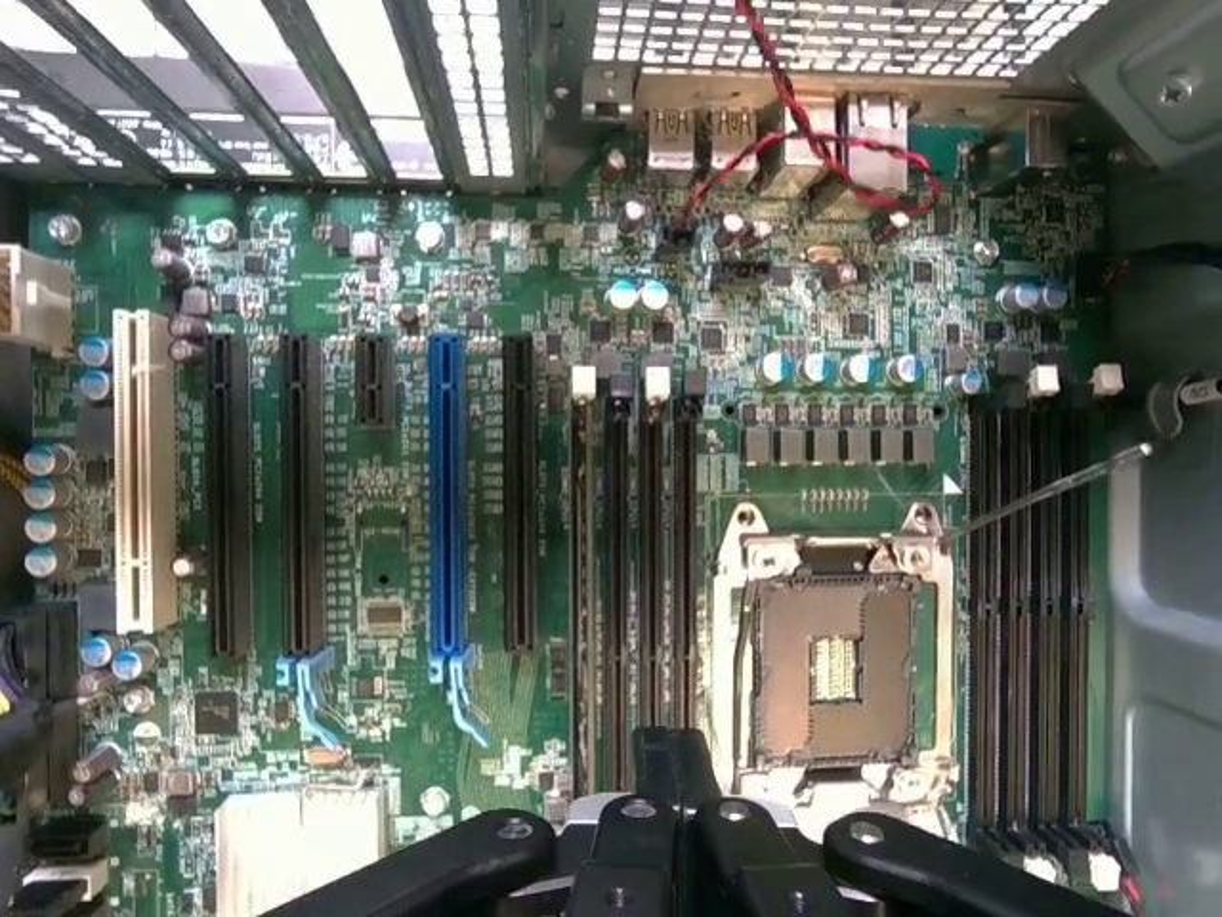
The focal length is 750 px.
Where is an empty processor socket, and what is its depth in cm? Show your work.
Location: (833, 661)
Opposite edges: (833, 581), (833, 765)
Size in the image = 765 − 581 = 184 px
Physical size ≈ 5.6 cm
Distance = focal length × physical size / size in the image = 750 × 5.6 / 184 = 22.8 cm
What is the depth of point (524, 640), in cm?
21.3
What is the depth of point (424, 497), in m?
0.219
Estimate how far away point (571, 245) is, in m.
0.221
